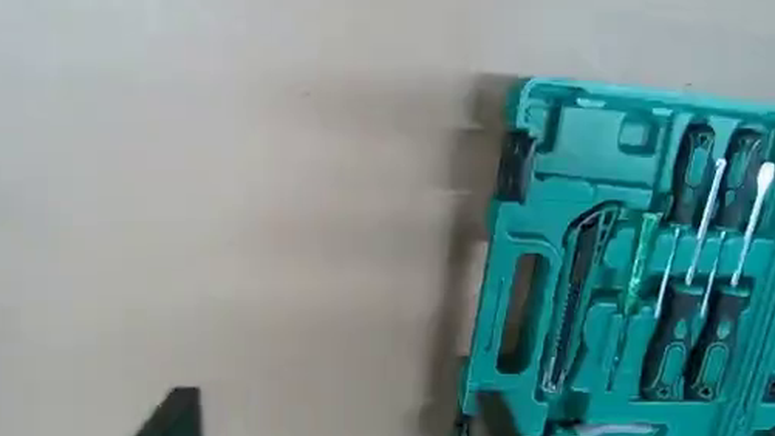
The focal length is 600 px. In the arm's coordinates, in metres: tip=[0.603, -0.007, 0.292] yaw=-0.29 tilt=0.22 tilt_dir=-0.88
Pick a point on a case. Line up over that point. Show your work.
Case: at (664, 285)
Where the gripper would land: (294, 189)
Offset right in the picture ≈ 0.291 m
Offset up in the picture ≈ -0.087 m
Picture right, in the arm's axes = (cos(yaw), sin(yaw)) = (cos(-0.29), sin(-0.29)) = (0.958, -0.286)
Picture up, in the arm's axes = (-sin(yaw), cos(yaw)) = (0.286, 0.958)
Move = offset right * picture right + offset up * picture up = 0.291 * (0.958, -0.286) + (-0.087) * (0.286, 0.958) = (0.254, -0.167) m
Goal = tip + move = (0.603, -0.007) + (0.254, -0.167) = (0.857, -0.174) m
Distance to move = sqrt(0.254^2 + (-0.167)^2) = 0.304 m
Lined up already (within 0.02 m)? 0.304 >= 0.02, so no
